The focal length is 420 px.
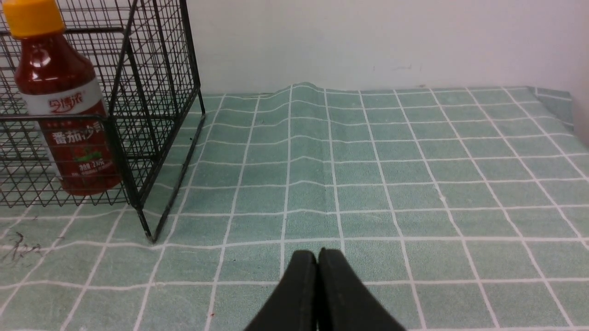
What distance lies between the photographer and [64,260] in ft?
1.080

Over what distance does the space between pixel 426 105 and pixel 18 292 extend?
479mm

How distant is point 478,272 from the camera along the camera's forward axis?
315 millimetres

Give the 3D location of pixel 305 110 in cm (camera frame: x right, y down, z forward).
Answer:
(1.4, -7.6, 52.7)

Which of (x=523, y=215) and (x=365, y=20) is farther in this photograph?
(x=365, y=20)

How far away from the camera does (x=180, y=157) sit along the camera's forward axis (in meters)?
0.452

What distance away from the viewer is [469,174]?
42.1cm

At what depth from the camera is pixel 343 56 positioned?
1.843 feet

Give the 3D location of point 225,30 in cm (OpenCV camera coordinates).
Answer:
(-8.8, -17.9, 53.5)

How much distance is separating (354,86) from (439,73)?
117 mm

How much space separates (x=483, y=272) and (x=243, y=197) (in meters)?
0.213

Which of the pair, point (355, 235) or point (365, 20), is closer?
point (355, 235)

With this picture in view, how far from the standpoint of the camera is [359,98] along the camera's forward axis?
1.873ft

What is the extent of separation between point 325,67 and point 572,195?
32.6 centimetres

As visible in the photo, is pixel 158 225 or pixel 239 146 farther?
pixel 239 146

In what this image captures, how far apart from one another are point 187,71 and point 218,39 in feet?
0.260

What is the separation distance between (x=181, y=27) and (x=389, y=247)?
323mm

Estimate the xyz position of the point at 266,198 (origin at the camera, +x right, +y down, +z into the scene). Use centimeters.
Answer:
(-2.7, 2.7, 39.2)

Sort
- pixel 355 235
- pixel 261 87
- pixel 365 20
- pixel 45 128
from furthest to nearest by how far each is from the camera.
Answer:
pixel 261 87 > pixel 365 20 > pixel 355 235 > pixel 45 128

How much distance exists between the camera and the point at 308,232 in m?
0.353

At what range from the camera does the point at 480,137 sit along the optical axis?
1.578ft

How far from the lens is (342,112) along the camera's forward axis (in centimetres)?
53.6

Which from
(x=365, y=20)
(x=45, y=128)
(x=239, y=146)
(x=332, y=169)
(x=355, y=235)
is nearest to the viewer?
(x=45, y=128)
